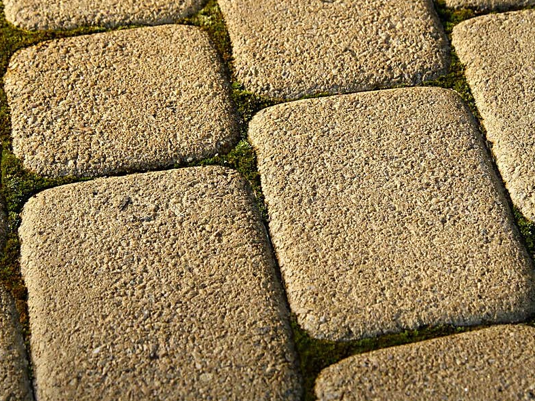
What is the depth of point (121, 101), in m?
0.795
